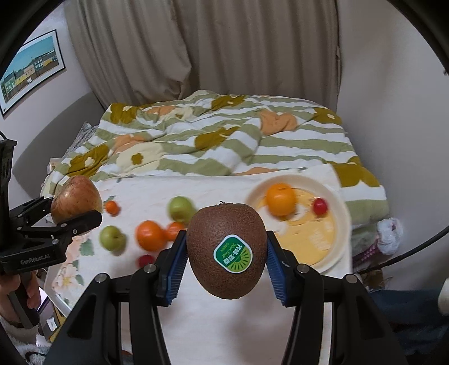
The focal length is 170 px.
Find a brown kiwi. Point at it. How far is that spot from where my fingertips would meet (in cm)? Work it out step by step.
Where the fingertips would meet: at (226, 239), depth ≈ 12.9 cm
Brown kiwi: at (227, 249), depth ≈ 8.7 cm
Ahead = object depth - fingertip depth = 8.7 - 12.9 = -4.2 cm
Right of the fingertips ≈ 0.0 cm
Down from the fingertips ≈ -0.6 cm
Total distance = √(ahead² + right² + down²) = √((-4.2)² + 0.0² + (-0.6)²) = 4.2 cm
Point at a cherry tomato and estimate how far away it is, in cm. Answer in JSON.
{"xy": [320, 205], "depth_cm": 27.2}
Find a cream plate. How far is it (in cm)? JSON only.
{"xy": [341, 224], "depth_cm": 25.0}
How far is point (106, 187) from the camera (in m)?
0.426
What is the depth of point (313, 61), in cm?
86.9
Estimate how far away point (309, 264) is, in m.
0.233
